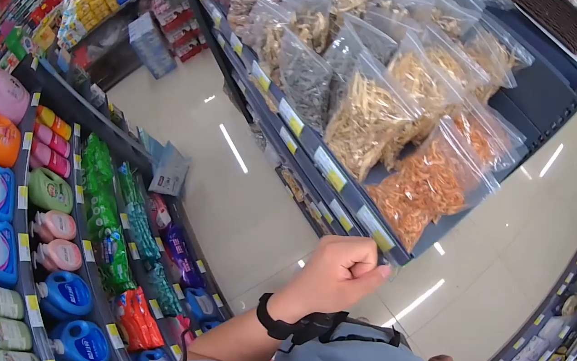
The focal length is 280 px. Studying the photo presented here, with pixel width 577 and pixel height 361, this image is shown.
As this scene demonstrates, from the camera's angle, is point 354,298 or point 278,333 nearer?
point 354,298

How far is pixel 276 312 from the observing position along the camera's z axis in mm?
342

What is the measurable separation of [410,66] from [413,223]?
0.804ft

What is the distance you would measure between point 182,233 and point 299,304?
58.40 inches

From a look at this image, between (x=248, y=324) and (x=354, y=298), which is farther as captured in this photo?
(x=248, y=324)

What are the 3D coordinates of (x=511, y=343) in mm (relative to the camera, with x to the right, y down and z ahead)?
(1343, 1084, 1096)

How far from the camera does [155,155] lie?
170.7 cm

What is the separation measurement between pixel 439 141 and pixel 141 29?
2.715 m

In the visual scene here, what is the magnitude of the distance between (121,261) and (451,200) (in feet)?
3.698

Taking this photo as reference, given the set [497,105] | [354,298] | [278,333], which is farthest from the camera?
[497,105]

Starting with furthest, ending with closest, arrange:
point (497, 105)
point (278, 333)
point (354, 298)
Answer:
point (497, 105)
point (278, 333)
point (354, 298)

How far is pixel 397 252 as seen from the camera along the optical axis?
0.408m

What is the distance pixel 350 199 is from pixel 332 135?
11.7 cm

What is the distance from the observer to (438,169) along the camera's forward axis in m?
0.357

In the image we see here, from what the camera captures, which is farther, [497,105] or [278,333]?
[497,105]

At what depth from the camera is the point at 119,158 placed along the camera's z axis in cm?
139.1

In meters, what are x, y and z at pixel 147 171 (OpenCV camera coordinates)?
(-0.911, -0.042, 1.634)

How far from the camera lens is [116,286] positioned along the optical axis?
896mm

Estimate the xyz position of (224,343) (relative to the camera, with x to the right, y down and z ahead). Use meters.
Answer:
(-0.095, 0.226, 0.332)

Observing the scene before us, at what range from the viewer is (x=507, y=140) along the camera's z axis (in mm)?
397

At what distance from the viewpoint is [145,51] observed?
227.8 centimetres

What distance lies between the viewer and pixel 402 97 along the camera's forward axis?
364mm

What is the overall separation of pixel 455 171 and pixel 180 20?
8.758 ft
